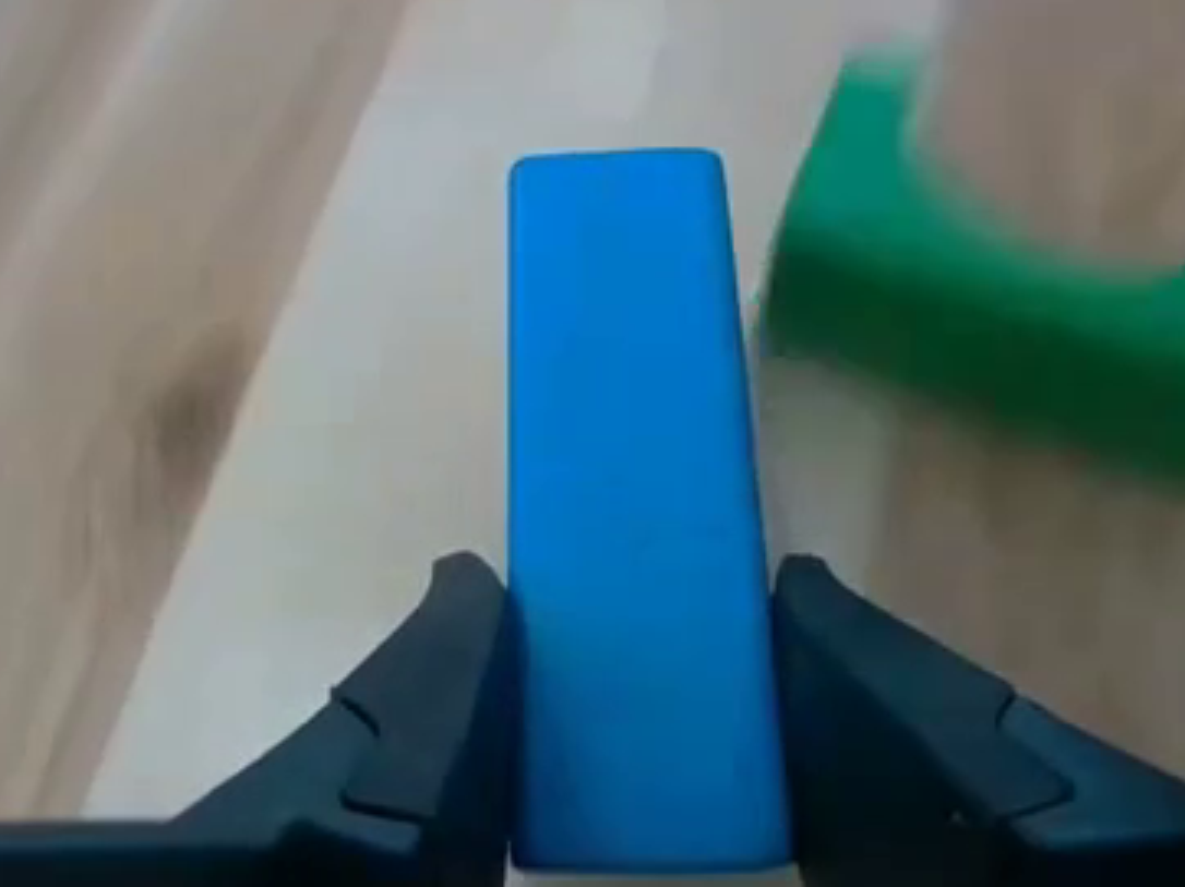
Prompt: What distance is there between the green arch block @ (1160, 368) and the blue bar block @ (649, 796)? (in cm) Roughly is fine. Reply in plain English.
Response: distance from the green arch block @ (1160, 368) to the blue bar block @ (649, 796) is roughly 8cm

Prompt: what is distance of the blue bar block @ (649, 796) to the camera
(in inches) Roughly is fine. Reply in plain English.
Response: The estimated depth of the blue bar block @ (649, 796) from the camera is 4in.

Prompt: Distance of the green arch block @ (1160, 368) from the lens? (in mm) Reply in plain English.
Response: The distance from the camera to the green arch block @ (1160, 368) is 116mm.

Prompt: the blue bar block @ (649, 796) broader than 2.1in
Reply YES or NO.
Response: NO

